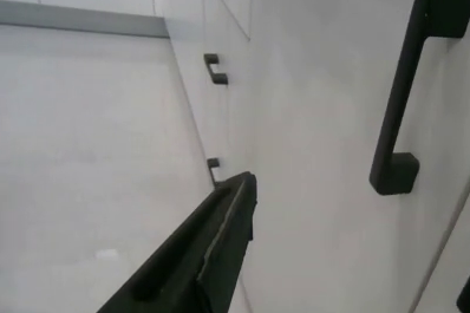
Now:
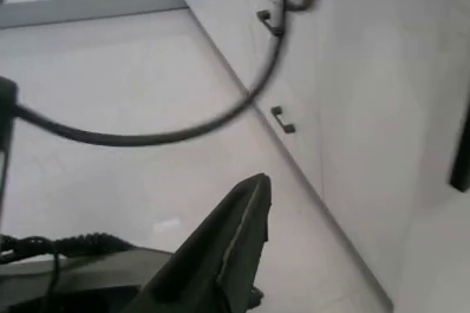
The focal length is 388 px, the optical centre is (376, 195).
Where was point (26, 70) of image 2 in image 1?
out of view
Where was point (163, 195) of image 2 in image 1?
[67, 236]
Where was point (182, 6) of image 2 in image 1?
[164, 35]
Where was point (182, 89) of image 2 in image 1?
[137, 118]
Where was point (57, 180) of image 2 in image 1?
out of view
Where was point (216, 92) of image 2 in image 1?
[173, 128]
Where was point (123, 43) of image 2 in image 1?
[91, 61]
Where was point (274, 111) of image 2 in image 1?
[210, 163]
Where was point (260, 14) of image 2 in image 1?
[210, 57]
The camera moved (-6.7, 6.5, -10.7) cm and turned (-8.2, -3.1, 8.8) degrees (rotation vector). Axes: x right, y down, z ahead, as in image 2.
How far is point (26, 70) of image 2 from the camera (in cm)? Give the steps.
Same point in image 1: out of view, so can't triangulate
Estimated depth: about 138.7 cm
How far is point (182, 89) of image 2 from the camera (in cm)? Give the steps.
Same point in image 1: (137, 118)
Lens distortion: small
With the camera's turn undone = (137, 118) rotated by (8.2, 3.1, -8.8) degrees = (145, 99)
Shift in x = 145 - 182 = -37 px
Pixels from centre = 145 - 376 = -231 px
Depth = (focal length * move right - pixels from centre * move ahead) / shift = (388 * (-6.7) - (-231) * (-10.7)) / (-37) = (-2599.6 - 2471.7) / (-37) = -5071.3 / (-37) = 137.1 cm
